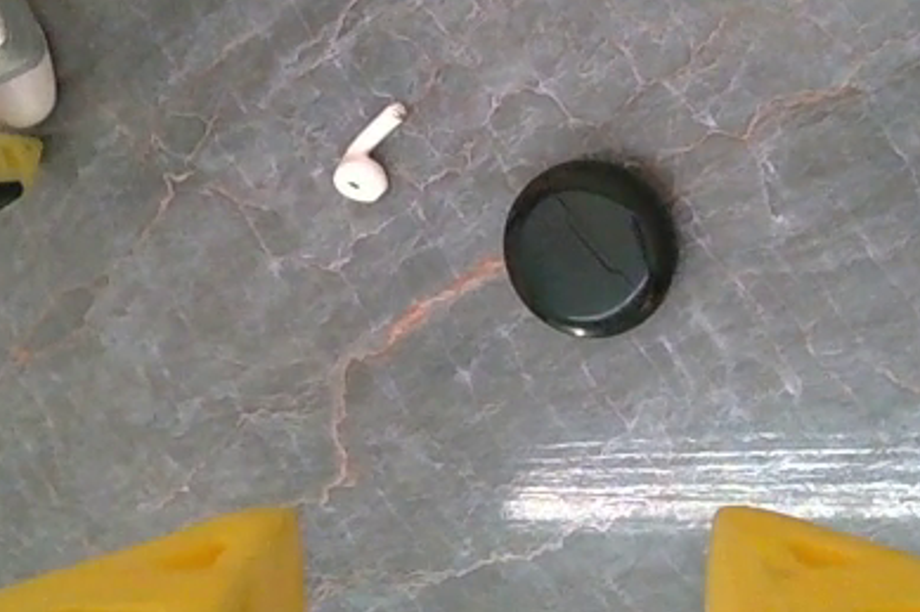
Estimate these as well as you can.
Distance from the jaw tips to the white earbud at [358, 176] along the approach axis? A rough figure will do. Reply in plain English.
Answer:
About 19 cm.
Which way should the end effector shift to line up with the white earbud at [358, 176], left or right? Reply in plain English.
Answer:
It's left for the white earbud at [358, 176].
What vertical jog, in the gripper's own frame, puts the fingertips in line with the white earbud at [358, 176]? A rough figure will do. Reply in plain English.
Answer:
It's 5 cm down in the gripper's frame.
